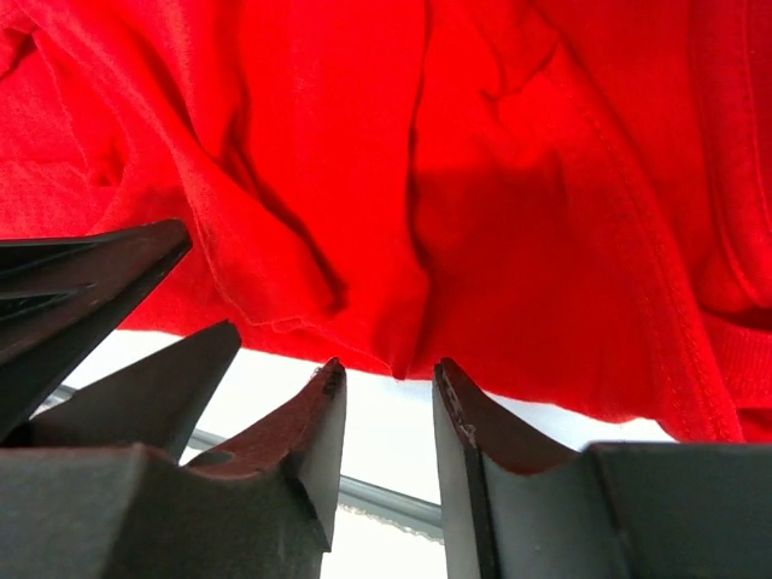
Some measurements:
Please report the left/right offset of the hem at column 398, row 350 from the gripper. 4 mm to the right
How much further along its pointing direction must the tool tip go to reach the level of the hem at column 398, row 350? 11 mm
